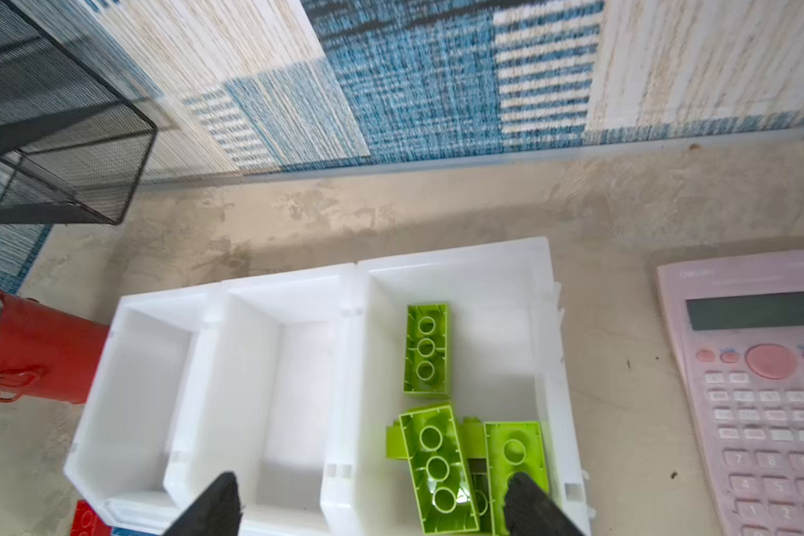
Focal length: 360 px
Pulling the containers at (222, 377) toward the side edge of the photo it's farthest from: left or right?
right
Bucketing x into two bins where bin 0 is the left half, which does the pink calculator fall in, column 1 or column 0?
column 1
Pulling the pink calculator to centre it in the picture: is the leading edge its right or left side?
left
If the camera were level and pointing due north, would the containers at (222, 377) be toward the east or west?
west
